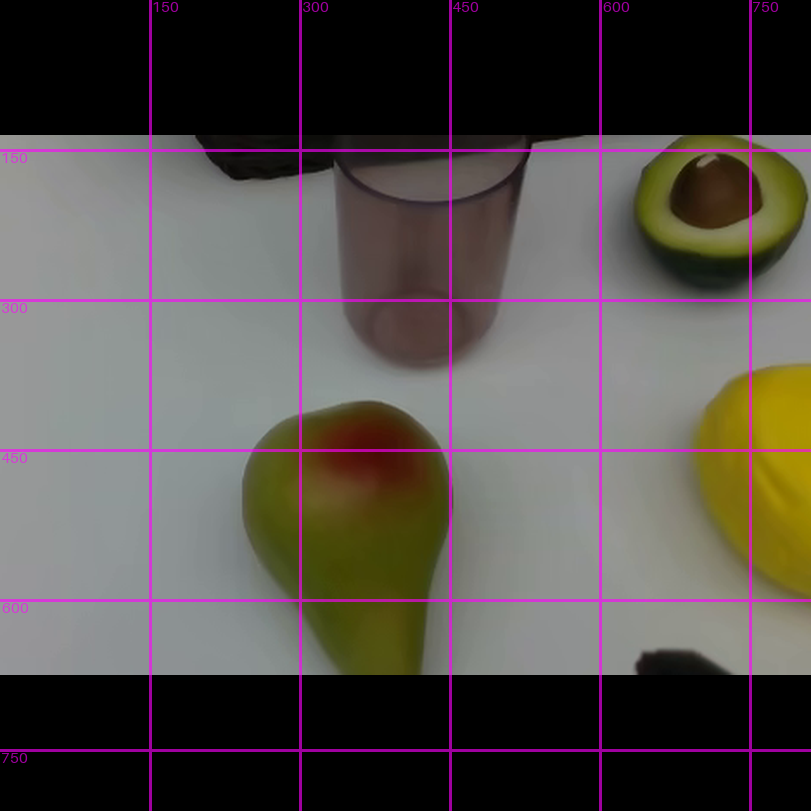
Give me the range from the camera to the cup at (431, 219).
13.9 in
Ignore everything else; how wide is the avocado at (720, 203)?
2.5 in
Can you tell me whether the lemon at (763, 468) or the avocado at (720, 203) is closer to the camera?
the lemon
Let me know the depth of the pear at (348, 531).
13.1 in
